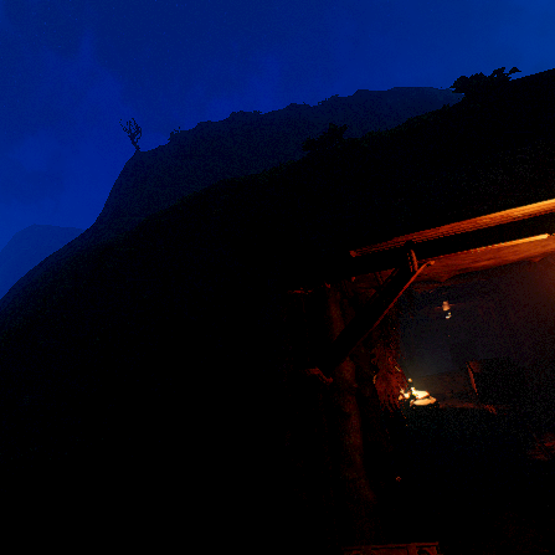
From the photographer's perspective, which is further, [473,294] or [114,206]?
[114,206]

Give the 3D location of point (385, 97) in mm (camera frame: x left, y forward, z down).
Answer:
(-10526, 40656, -17978)

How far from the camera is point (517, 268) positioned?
10.4 m

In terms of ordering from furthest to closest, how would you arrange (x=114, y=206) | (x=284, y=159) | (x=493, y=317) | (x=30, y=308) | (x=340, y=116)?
1. (x=340, y=116)
2. (x=114, y=206)
3. (x=284, y=159)
4. (x=493, y=317)
5. (x=30, y=308)

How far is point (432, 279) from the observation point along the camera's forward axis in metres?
6.28

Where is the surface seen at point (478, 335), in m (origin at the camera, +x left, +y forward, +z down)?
(-13.38, 28.37, 3.89)

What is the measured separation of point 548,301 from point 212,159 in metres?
27.1

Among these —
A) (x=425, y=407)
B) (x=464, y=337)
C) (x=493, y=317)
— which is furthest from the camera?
(x=464, y=337)

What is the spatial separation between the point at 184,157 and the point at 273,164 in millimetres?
8936

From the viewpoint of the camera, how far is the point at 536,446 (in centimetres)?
901

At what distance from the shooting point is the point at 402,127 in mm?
10207

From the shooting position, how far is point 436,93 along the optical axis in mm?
42830

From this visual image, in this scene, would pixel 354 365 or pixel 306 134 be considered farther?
pixel 306 134

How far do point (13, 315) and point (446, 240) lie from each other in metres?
16.9

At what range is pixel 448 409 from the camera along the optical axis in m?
12.0

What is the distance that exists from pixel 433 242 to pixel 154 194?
31.8 metres

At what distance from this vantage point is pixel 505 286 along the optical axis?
17753mm

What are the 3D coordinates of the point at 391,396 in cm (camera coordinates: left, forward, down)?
(-228, 840, 242)

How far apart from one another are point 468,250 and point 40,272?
29.5 m

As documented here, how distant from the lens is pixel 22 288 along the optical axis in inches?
1007

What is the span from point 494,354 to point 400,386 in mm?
20709

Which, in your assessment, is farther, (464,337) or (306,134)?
(306,134)

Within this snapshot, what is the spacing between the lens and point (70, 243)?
1266 inches
